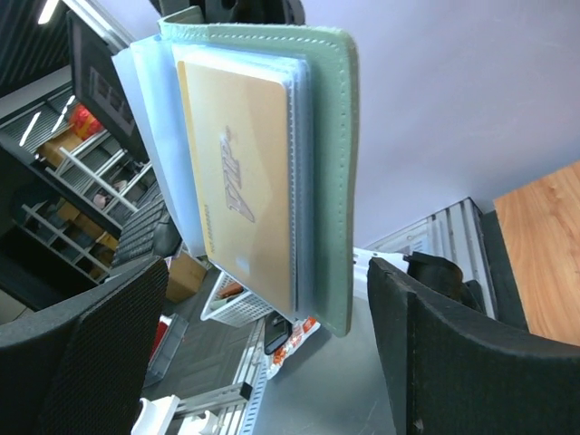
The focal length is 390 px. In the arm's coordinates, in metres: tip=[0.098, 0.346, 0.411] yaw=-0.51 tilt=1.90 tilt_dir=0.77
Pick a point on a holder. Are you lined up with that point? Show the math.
Holder: pixel (328, 136)
Going straight down, the gripper lands at: (267, 266)
Error right in the picture ≈ 0.050 m
Error up in the picture ≈ -0.027 m (measured parallel to the ground, though from here the point appears above the landing spot)
Picture right, in the arm's axes = (cos(yaw), sin(yaw)) = (cos(-0.51), sin(-0.51)) = (0.873, -0.488)
Picture up, in the arm's axes = (-sin(yaw), cos(yaw)) = (0.488, 0.873)
Move = error right · picture right + error up · picture up = 0.050 · (0.873, -0.488) + (-0.027) · (0.488, 0.873) = (0.030, -0.048) m
New position = tip + move = (0.098, 0.346) + (0.030, -0.048) = (0.128, 0.298) m
Distance to move = √(0.030² + (-0.048)²) = 0.057 m
Lined up (within 0.02 m)? 0.057 ≥ 0.02, so no
